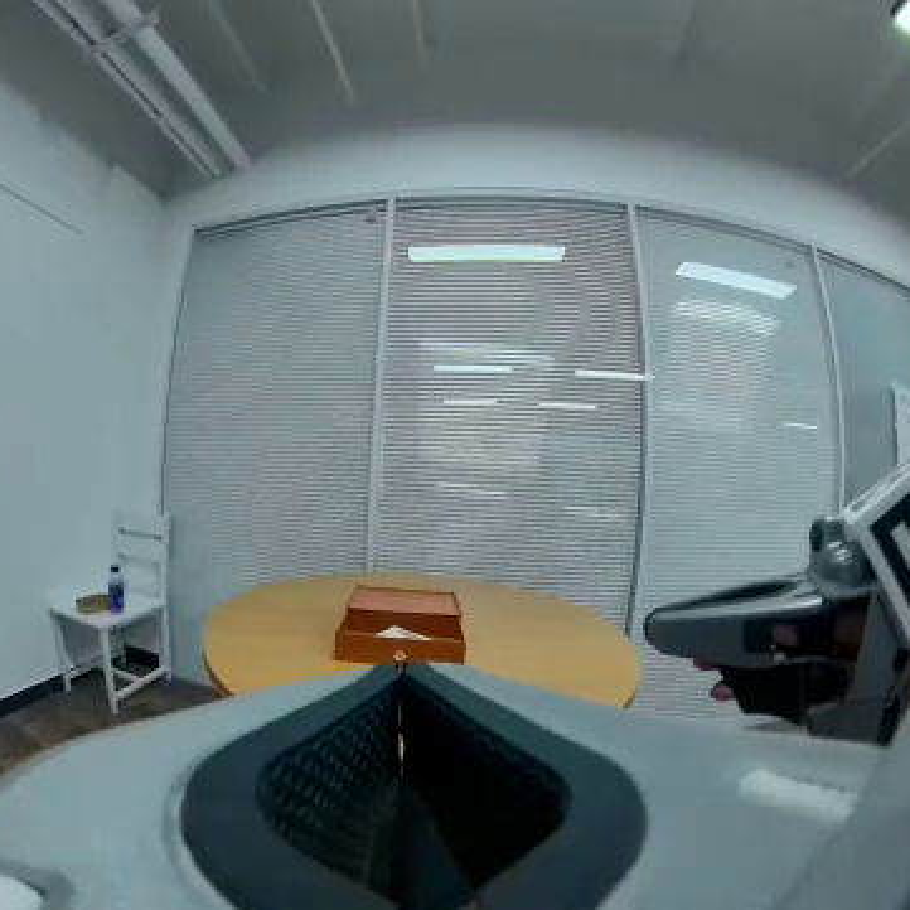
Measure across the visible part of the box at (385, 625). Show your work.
Actual size ≈ 26.2 cm
Edge pixels: (342, 622), (463, 632)
Size in pixels = √((463 − 342)² + (632 − 622)²) = 121 px
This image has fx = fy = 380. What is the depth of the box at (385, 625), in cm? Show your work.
Distance = focal length × actual size / size in pixels = 380 × 26.2 / 121 = 82.3 cm
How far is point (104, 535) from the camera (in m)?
1.658
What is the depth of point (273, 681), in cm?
56.6
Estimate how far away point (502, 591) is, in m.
1.224
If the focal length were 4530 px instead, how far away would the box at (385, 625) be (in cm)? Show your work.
Distance = focal length × actual size / size in pixels = 4530 × 26.2 / 121 = 980.9 cm
